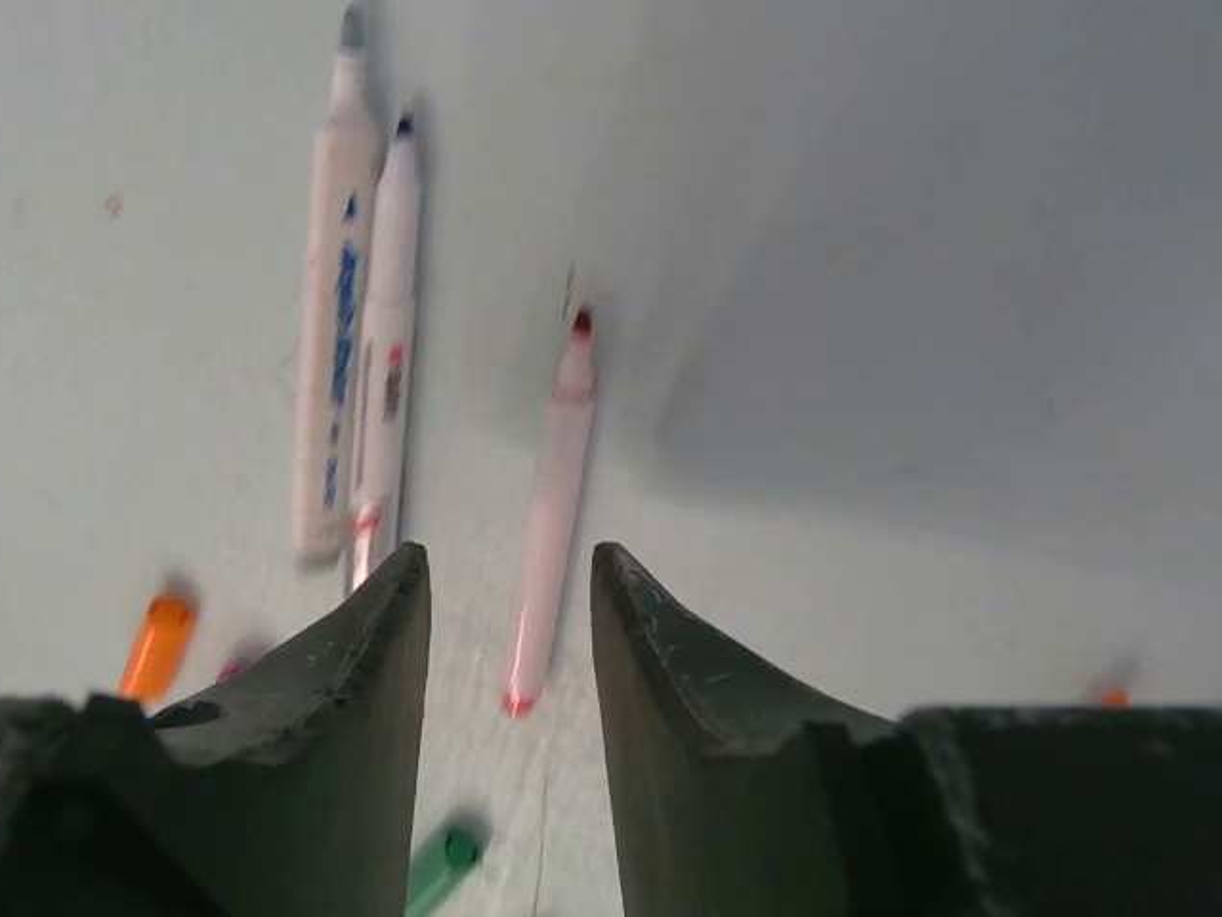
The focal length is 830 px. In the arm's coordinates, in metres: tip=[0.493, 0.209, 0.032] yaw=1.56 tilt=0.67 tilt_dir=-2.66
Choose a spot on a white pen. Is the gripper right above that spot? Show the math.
White pen: pixel (558, 472)
Spot straight below the gripper: (540, 523)
Gap right in the picture ≈ 0.003 m
Gap up in the picture ≈ 0.011 m
Picture right, in the arm's axes = (cos(yaw), sin(yaw)) = (cos(1.56), sin(1.56)) = (0.011, 1.000)
Picture up, in the arm's axes = (-sin(yaw), cos(yaw)) = (-1.000, 0.011)
Move = gap right × picture right + gap up × picture up = 0.003 × (0.011, 1.000) + 0.011 × (-1.000, 0.011) = (-0.011, 0.003) m
Goal = tip + move = (0.493, 0.209) + (-0.011, 0.003) = (0.482, 0.212) m
Distance to move = √((-0.011)² + 0.003²) = 0.011 m
Lined up (within 0.02 m)? 0.011 < 0.02, so yes
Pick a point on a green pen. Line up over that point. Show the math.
Green pen: pixel (442, 864)
Spot straight below the gripper: (540, 523)
Gap right in the picture ≈ -0.026 m
Gap up in the picture ≈ -0.094 m
Picture right, in the arm's axes = (cos(yaw), sin(yaw)) = (cos(1.56), sin(1.56)) = (0.011, 1.000)
Picture up, in the arm's axes = (-sin(yaw), cos(yaw)) = (-1.000, 0.011)
Move = gap right × picture right + gap up × picture up = -0.026 × (0.011, 1.000) + (-0.094) × (-1.000, 0.011) = (0.094, -0.027) m
Goal = tip + move = (0.493, 0.209) + (0.094, -0.027) = (0.587, 0.182) m
Distance to move = √(0.094² + (-0.027)²) = 0.098 m
Lined up already (within 0.02 m)? 0.098 ≥ 0.02, so no
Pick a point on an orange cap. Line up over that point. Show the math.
Orange cap: pixel (170, 619)
Spot straight below the gripper: (540, 523)
Gap right in the picture ≈ -0.098 m
Gap up in the picture ≈ -0.037 m
Picture right, in the arm's axes = (cos(yaw), sin(yaw)) = (cos(1.56), sin(1.56)) = (0.011, 1.000)
Picture up, in the arm's axes = (-sin(yaw), cos(yaw)) = (-1.000, 0.011)
Move = gap right × picture right + gap up × picture up = -0.098 × (0.011, 1.000) + (-0.037) × (-1.000, 0.011) = (0.036, -0.098) m
Goal = tip + move = (0.493, 0.209) + (0.036, -0.098) = (0.529, 0.111) m
Distance to move = √(0.036² + (-0.098)²) = 0.104 m
Lined up already (within 0.02 m)? 0.104 ≥ 0.02, so no
